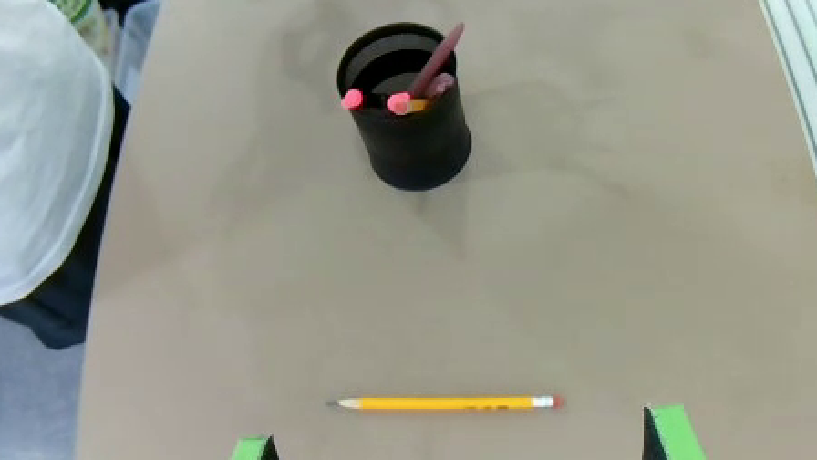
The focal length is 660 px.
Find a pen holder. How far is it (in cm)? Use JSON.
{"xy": [420, 150], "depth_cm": 46.0}
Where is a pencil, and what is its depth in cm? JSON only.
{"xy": [367, 404], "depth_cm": 45.0}
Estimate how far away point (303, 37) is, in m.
0.585
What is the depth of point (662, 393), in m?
0.429
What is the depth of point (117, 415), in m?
0.471
